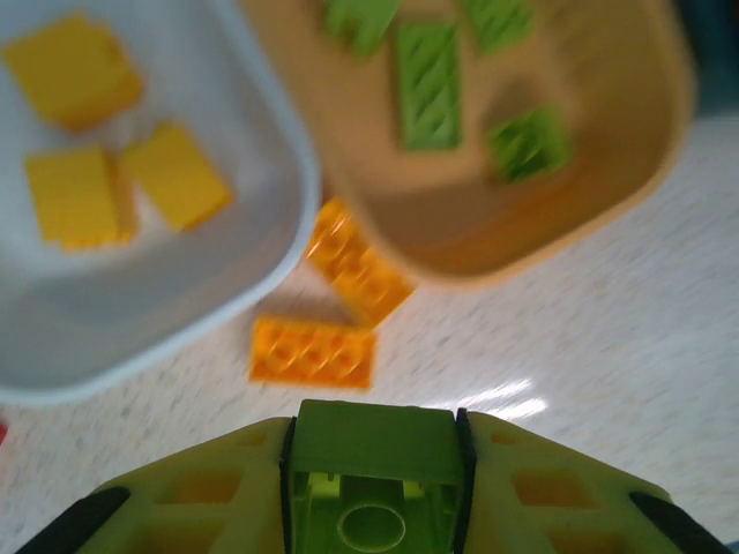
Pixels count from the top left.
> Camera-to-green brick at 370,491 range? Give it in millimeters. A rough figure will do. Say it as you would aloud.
Seventy-seven millimetres
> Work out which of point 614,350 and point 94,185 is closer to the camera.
Point 94,185
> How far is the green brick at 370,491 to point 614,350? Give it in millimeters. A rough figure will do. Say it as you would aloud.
Two hundred fifty-four millimetres
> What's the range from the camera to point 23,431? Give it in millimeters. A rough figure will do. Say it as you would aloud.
Two hundred thirty millimetres
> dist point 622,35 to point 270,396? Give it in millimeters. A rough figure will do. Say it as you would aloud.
Two hundred fifty-five millimetres
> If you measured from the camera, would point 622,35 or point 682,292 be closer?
Point 622,35
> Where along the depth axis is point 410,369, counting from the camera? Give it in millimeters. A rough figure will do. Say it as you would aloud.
Two hundred sixty millimetres
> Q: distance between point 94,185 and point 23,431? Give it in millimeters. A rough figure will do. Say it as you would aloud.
One hundred thirty-nine millimetres
